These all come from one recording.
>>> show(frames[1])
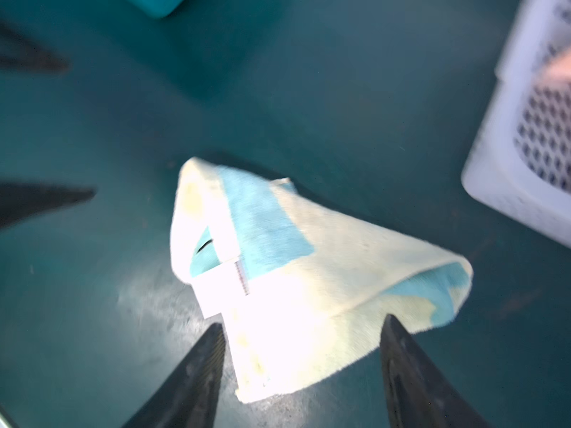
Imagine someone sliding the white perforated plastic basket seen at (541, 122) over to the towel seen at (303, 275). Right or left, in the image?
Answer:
left
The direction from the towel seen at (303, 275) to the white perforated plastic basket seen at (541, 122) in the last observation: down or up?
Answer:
up
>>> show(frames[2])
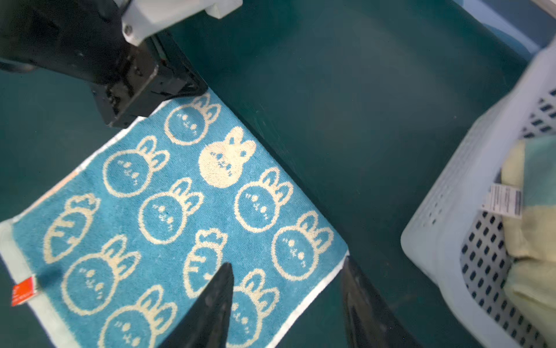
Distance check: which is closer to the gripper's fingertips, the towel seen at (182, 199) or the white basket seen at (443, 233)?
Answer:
white basket
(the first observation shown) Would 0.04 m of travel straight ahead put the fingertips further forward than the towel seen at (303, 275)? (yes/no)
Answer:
no
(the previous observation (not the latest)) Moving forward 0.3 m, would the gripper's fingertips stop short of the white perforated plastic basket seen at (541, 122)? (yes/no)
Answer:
no
